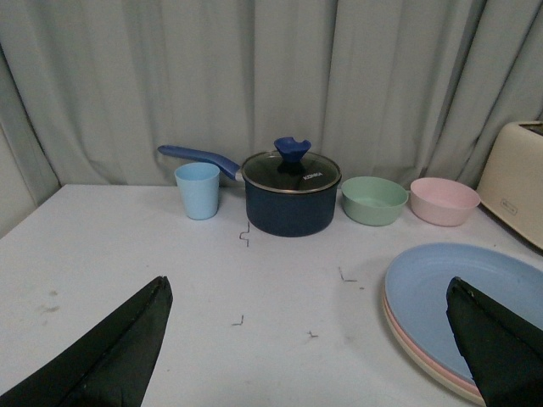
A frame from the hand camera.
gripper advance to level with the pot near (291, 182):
40 centimetres.
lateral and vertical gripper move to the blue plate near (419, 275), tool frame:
Right by 19 centimetres / down by 24 centimetres.
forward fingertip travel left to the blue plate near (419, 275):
28 centimetres.
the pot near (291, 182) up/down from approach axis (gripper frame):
Down by 16 centimetres.
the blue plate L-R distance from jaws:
Right by 19 centimetres.
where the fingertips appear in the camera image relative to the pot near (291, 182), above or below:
Below.
